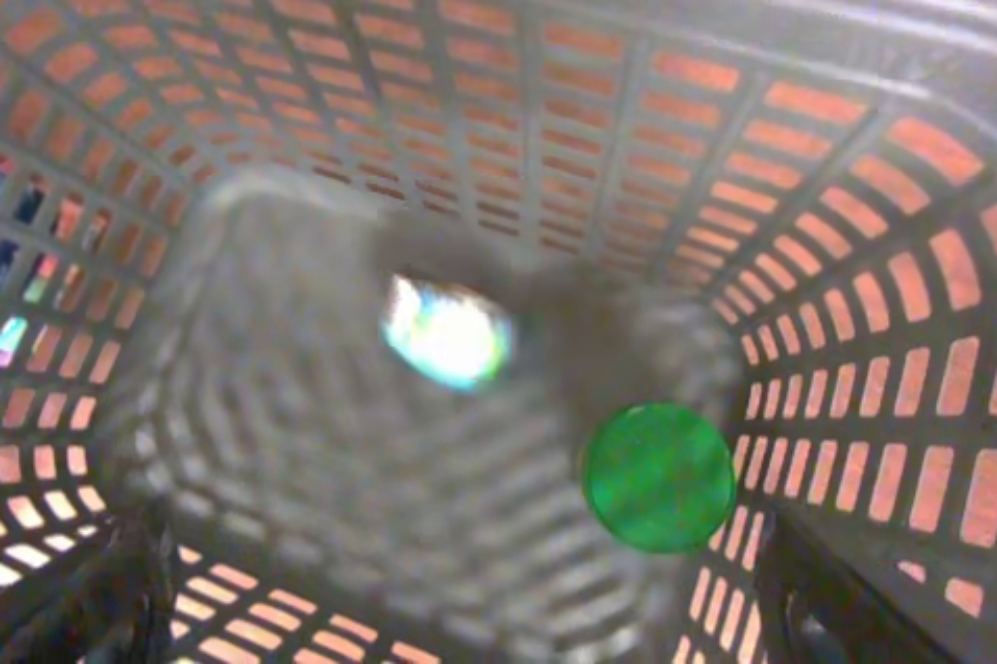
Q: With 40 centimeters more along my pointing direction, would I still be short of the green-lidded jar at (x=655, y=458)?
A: no
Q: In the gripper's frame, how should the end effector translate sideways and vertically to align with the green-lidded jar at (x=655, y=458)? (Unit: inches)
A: 3.3 inches to the right, then 5.2 inches down
